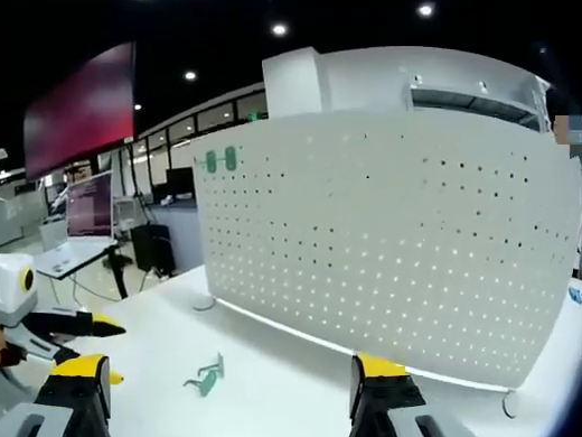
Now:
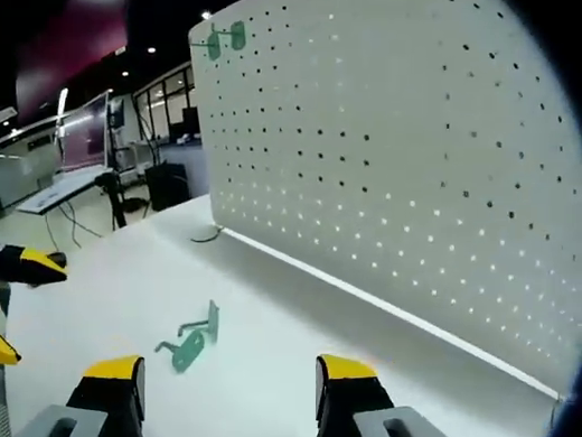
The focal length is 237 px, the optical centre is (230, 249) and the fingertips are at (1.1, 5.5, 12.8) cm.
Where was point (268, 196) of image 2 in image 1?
[254, 280]
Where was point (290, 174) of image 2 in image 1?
[270, 266]
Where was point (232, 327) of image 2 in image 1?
[234, 368]
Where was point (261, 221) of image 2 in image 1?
[249, 296]
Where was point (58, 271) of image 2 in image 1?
[122, 328]
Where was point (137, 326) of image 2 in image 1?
[162, 366]
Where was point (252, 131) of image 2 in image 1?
[241, 234]
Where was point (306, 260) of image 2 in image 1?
[286, 324]
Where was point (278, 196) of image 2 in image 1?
[263, 280]
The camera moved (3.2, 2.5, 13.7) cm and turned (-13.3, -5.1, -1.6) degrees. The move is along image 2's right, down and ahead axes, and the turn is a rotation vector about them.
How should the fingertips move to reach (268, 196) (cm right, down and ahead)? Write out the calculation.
In image 1: (254, 280)
Lens distortion: small
Without the rotation = (254, 280) rotated by (13.3, 5.1, 1.6) degrees = (275, 226)
Parallax in y = 226 - 196 = 30 px
Pixels from centre = 226 - 249 = -23 px
Depth = (focal length · move down - pixels from centre · move ahead) / parallax = (237 · 2.5 - (-23) · 13.7) / 30 = (592.5 - (-315.1)) / 30 = 907.6 / 30 = 30.3 cm
Right of the camera ≈ 5.0 cm
Down from the camera ≈ -6.9 cm
Offset = (right, down, depth) - fingertips = (5.0, -6.9, 30.3) - (1.1, 5.5, 12.8) = (3.9, -12.4, 17.5) cm
Between the fingers? no
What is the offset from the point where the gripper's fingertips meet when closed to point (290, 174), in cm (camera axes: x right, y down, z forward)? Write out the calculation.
In image 1: (270, 266)
Lens distortion: too large to triangulate
Depth ≈ 26.2 cm
Right of the camera ≈ 7.1 cm
Down from the camera ≈ -8.8 cm
Offset = (right, down, depth) - fingertips = (7.1, -8.8, 26.2) - (1.1, 5.5, 12.8) = (6.0, -14.3, 13.4) cm
Between the fingers? no
